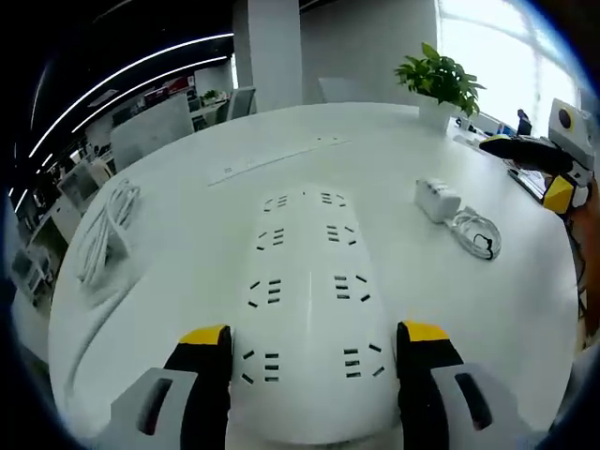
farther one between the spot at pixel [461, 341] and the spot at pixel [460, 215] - the spot at pixel [460, 215]
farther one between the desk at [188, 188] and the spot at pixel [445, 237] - the desk at [188, 188]
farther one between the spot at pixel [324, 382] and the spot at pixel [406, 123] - the spot at pixel [406, 123]
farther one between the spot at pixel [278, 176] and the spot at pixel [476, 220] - the spot at pixel [278, 176]
